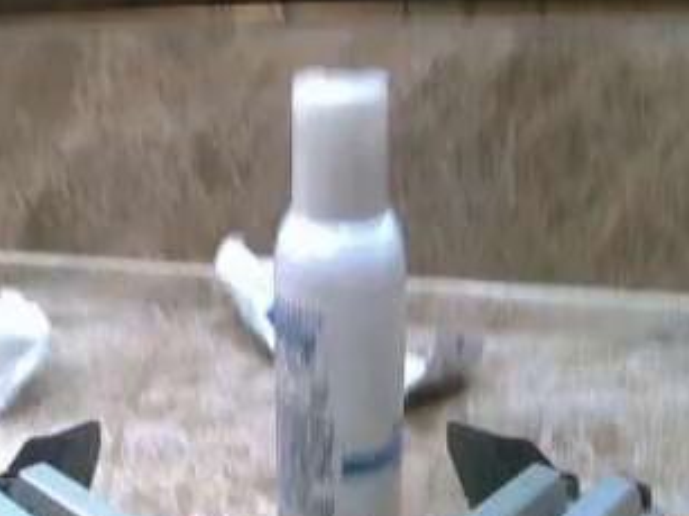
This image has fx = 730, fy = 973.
In this photo, of the bottle seen at x=337, y=295 and the spot at pixel x=30, y=61, the more distant one is the spot at pixel x=30, y=61.
From the lens, the spot at pixel x=438, y=254 is about 0.47 m away.
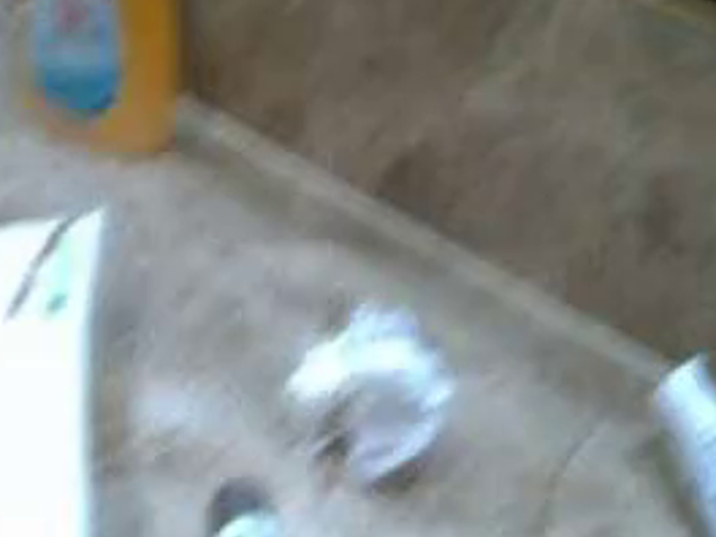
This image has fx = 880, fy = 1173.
In this photo, of the spot at pixel x=530, y=223 and the spot at pixel x=321, y=438, the more distant one is the spot at pixel x=530, y=223.
From the lens, the spot at pixel x=679, y=475 is about 0.39 m away.
